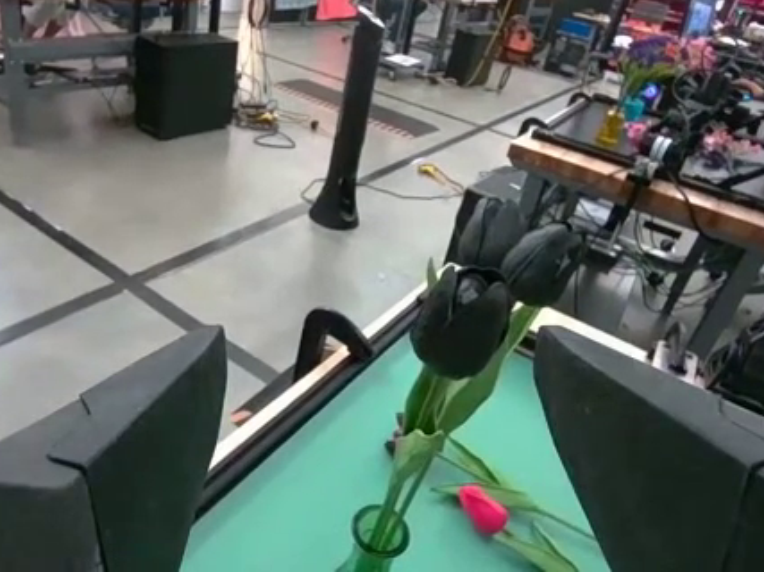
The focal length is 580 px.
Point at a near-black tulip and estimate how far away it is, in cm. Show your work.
Location: (460, 328)
Edges: (440, 375), (485, 268)
Apparent size = √((485 − 440)² + (375 − 268)²) = 116 px
Physical size ≈ 4.6 cm
Distance = focal length × physical size / apparent size = 580 × 4.6 / 116 = 23.0 cm
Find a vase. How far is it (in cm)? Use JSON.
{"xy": [611, 127], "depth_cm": 182.4}
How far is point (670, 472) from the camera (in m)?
0.071
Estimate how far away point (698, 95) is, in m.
1.689
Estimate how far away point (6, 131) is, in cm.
333.0
